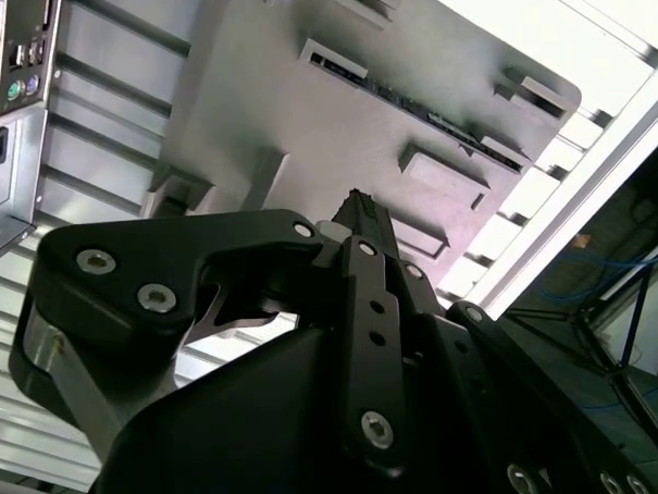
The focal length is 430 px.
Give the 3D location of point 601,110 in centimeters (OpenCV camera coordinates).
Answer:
(16.6, -8.3, 25.9)

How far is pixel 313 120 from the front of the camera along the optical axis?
263mm

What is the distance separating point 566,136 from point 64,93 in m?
0.316

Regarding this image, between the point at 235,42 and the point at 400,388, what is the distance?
0.747 feet

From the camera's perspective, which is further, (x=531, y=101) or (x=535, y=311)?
(x=535, y=311)

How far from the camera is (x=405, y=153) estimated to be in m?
0.269

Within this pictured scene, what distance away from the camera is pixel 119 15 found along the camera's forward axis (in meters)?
0.245

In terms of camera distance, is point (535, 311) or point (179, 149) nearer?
point (179, 149)

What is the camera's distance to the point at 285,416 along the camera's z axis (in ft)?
0.228

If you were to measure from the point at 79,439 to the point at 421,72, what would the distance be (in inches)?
19.48

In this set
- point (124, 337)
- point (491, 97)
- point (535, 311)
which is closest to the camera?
point (124, 337)

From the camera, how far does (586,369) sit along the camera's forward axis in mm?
1535

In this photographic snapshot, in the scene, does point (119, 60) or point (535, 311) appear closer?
point (119, 60)

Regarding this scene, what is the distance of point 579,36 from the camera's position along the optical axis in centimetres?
23.7

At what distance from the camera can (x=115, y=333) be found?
0.071m

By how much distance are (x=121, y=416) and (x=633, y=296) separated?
4.681 feet

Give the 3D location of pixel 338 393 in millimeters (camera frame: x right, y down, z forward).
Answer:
(2, 24, 70)

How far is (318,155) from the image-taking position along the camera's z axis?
27.5 centimetres

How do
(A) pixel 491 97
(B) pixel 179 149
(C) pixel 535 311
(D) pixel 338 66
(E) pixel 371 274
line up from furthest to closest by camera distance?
(C) pixel 535 311 > (B) pixel 179 149 > (A) pixel 491 97 > (D) pixel 338 66 > (E) pixel 371 274

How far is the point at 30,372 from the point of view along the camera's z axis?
0.083m

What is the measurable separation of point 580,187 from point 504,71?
0.329 ft

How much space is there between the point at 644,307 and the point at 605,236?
0.747 feet

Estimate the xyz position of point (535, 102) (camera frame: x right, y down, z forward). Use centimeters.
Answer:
(11.2, -7.8, 23.1)
